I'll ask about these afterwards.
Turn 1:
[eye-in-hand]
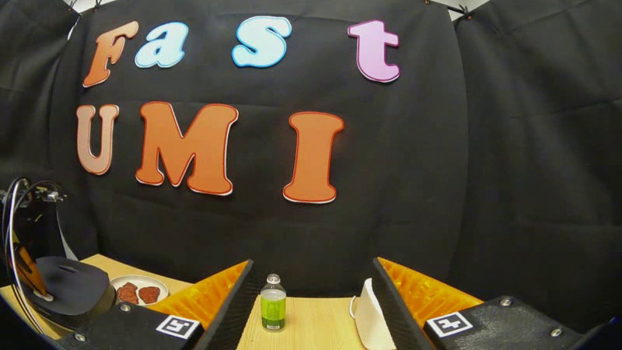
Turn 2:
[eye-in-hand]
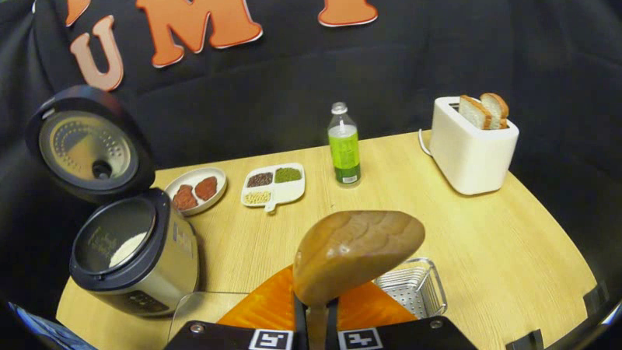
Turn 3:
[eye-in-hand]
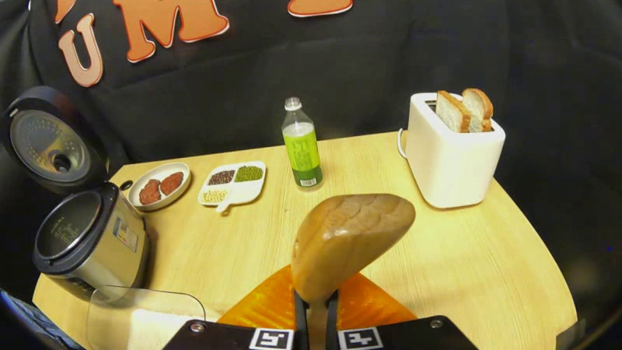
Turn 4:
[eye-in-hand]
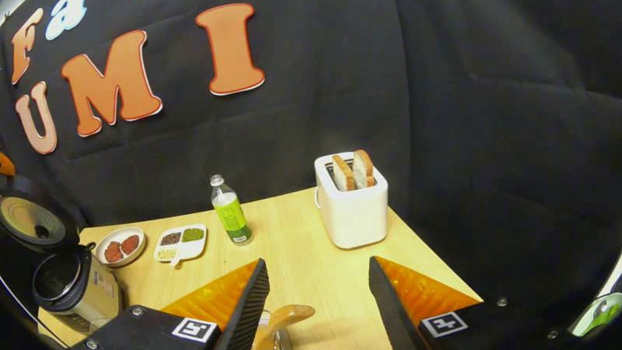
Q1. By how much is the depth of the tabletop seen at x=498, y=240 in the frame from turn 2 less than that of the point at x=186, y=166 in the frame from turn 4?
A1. 401 mm

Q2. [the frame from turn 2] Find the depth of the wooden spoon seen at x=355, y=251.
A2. 77 mm

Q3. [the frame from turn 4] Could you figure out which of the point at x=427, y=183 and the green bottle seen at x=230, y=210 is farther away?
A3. The point at x=427, y=183

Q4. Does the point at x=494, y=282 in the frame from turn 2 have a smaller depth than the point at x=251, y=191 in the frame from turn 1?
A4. Yes

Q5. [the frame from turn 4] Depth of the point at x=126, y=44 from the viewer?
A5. 486 mm

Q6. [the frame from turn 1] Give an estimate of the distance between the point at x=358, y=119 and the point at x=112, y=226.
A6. 1015 mm

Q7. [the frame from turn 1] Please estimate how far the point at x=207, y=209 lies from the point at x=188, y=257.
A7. 223 mm

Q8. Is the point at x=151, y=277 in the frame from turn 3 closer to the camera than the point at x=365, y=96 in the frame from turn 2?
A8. Yes

